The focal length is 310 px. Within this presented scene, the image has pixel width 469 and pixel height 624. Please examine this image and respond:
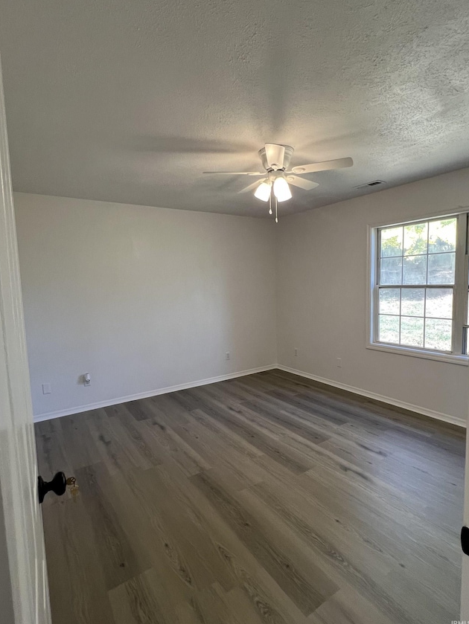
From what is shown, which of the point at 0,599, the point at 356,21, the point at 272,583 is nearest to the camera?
the point at 0,599

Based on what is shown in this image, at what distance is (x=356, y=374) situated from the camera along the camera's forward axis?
4.24 metres

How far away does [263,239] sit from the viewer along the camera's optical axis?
5258 mm

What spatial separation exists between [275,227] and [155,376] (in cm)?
314

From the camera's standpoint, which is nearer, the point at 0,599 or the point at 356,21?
the point at 0,599

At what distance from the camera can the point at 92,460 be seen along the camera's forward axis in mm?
2802

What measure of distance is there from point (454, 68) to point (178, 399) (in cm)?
403

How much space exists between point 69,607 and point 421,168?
417 cm

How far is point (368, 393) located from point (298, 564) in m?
2.80

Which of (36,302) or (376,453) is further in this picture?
(36,302)

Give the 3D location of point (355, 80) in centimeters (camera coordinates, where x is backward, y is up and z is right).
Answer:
(-166, 123, 64)

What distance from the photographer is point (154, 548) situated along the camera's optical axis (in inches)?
72.9

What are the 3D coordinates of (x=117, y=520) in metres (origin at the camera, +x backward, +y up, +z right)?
(-2.08, -1.40, -0.78)

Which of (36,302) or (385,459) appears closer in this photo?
(385,459)

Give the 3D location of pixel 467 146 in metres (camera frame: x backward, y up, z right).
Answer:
(-2.54, 1.35, 1.90)

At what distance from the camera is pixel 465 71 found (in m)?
1.60

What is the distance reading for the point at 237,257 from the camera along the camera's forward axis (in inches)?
198

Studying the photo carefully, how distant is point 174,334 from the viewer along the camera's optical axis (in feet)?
14.9

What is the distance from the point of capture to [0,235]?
462 millimetres

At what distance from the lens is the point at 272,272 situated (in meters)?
5.44

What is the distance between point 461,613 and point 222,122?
2.44 m

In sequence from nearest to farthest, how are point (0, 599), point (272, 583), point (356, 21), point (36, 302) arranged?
point (0, 599)
point (356, 21)
point (272, 583)
point (36, 302)

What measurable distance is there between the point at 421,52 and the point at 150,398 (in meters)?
4.23
